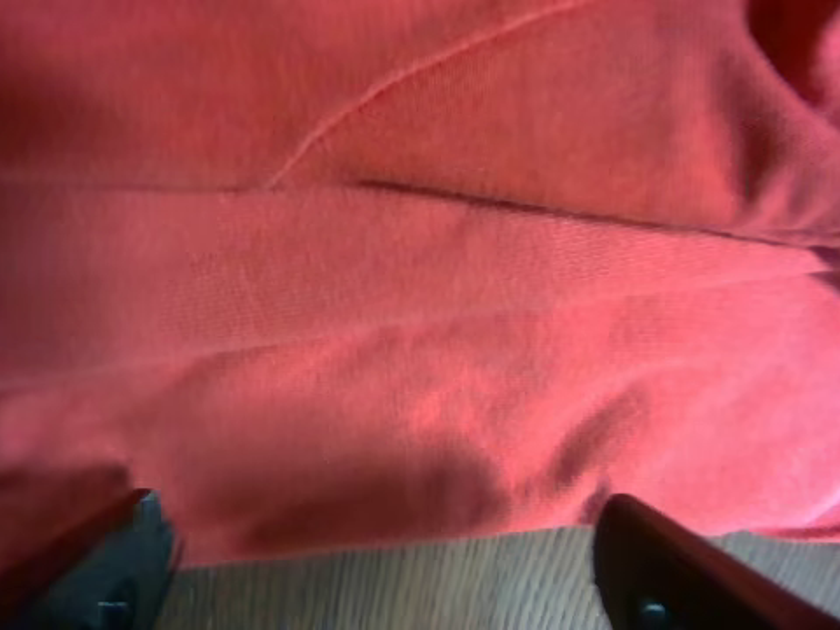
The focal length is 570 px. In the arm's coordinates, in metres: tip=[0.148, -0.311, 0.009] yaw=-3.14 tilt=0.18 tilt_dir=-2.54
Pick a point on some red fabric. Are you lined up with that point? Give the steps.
Red fabric: pixel (387, 272)
Where the gripper would land: (365, 461)
Gap right in the picture ≈ 0.003 m
Gap up in the picture ≈ 0.039 m
Picture right, in the arm's axes = (cos(yaw), sin(yaw)) = (cos(-3.14), sin(-3.14)) = (-1.000, -0.002)
Picture up, in the arm's axes = (-sin(yaw), cos(yaw)) = (0.002, -1.000)
Move = gap right × picture right + gap up × picture up = 0.003 × (-1.000, -0.002) + 0.039 × (0.002, -1.000) = (-0.003, -0.039) m
Goal = tip + move = (0.148, -0.311) + (-0.003, -0.039) = (0.145, -0.350) m
Length of the move = √((-0.003)² + (-0.039)²) = 0.039 m
Lined up (within 0.02 m)? 0.039 ≥ 0.02, so no
